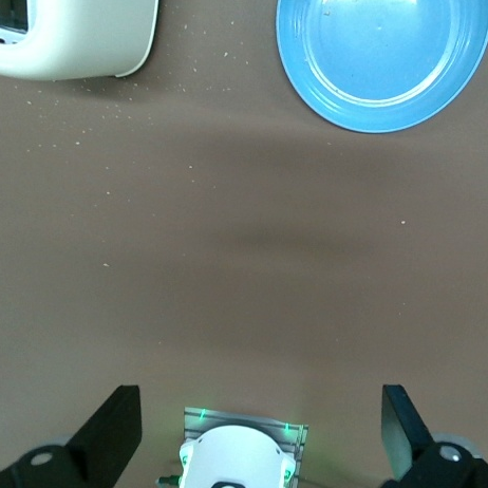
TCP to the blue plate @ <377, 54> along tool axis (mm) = 260
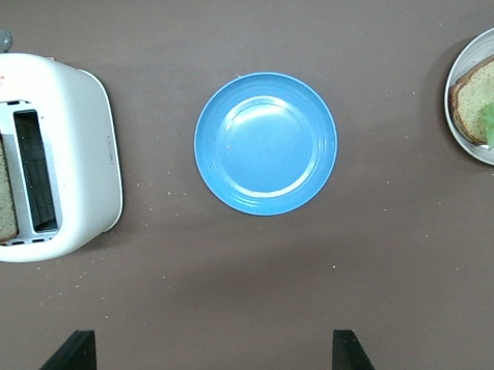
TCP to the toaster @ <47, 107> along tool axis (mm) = 259
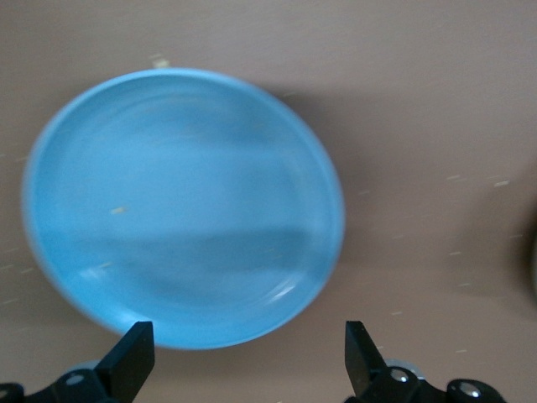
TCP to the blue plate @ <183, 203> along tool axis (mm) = 65
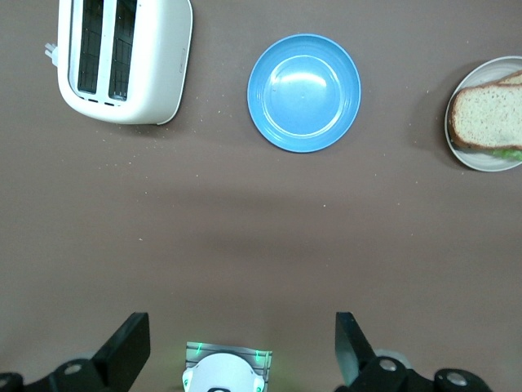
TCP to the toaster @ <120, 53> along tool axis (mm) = 274
